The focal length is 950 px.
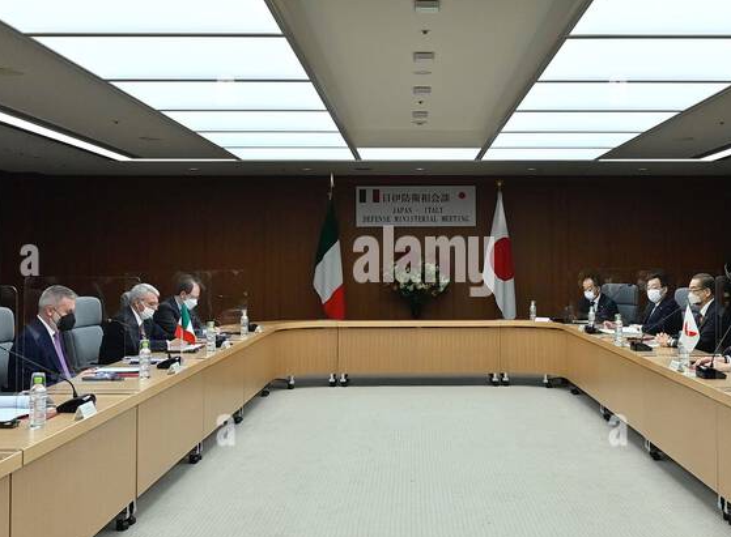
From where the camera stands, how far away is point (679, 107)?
7.80 meters

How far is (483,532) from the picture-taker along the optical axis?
4.64m

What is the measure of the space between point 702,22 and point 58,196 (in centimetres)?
1100

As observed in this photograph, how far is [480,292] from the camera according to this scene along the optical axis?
14024 mm

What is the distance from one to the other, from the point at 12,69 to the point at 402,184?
795 cm

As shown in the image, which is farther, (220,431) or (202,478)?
(220,431)

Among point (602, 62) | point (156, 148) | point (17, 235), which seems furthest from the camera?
point (17, 235)

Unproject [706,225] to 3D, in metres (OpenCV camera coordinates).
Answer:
(5.03, -0.63, 13.80)

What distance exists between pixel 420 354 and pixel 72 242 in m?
6.03

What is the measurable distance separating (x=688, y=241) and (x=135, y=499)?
10698 mm

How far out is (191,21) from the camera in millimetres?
5117

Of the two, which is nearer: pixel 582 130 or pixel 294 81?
pixel 294 81

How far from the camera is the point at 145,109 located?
26.4 ft

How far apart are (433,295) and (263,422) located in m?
6.03

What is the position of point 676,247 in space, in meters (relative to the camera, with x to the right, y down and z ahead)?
(4.61, -0.30, 13.86)

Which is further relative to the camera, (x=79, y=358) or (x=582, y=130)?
(x=582, y=130)

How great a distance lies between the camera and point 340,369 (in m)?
10.8

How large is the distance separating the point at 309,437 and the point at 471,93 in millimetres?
2961

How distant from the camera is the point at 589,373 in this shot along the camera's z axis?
8.97 metres

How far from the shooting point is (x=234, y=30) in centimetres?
527

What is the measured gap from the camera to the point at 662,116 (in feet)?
27.1

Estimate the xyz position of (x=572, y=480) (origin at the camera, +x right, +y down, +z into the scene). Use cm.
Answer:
(129, 132, 580)

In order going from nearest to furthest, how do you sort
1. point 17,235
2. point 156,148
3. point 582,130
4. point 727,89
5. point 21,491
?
point 21,491
point 727,89
point 582,130
point 156,148
point 17,235
